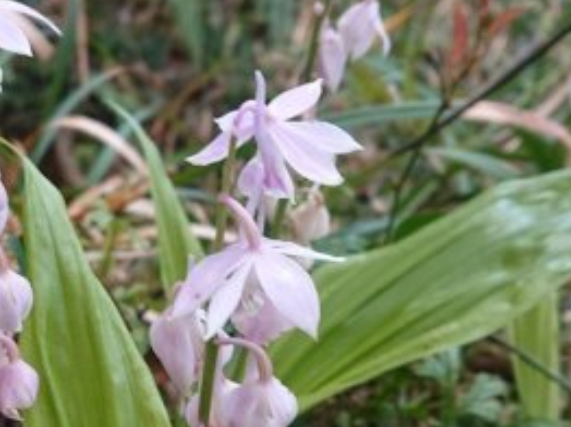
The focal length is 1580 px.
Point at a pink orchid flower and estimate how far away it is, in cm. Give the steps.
Pixel: (280, 140)
Endpoints: (195, 153), (358, 144)
Size in pixels = sqrt((358 - 195)**2 + (153 - 144)**2) = 163 px
Physical size ~ 3.5 cm
Distance from the camera = focal length * physical size / size in pixels = 1580 * 3.5 / 163 = 33.9 cm
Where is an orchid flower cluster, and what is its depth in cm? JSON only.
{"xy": [240, 330], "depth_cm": 35.1}
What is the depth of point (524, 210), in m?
0.490
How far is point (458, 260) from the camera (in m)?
0.486
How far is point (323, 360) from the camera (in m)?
0.488
